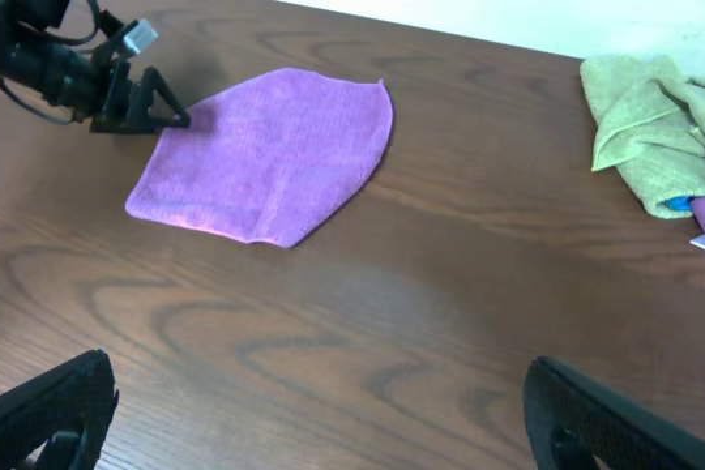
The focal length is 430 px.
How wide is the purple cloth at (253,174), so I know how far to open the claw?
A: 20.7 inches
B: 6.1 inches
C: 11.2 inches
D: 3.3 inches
C

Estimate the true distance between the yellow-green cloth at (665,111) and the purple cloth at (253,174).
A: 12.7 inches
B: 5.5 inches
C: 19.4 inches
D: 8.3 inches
C

